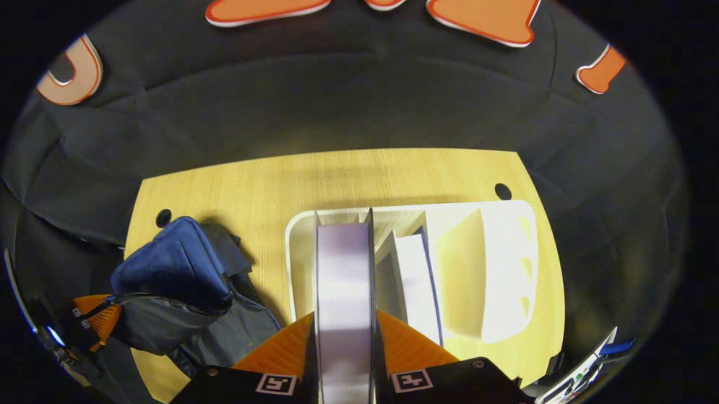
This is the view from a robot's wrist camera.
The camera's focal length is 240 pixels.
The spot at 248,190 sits 46.0 cm from the camera.
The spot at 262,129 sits 35.7 cm from the camera.
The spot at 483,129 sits 42.9 cm from the camera.
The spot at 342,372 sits 9.1 cm from the camera.
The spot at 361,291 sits 12.1 cm from the camera.
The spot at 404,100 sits 32.1 cm from the camera.
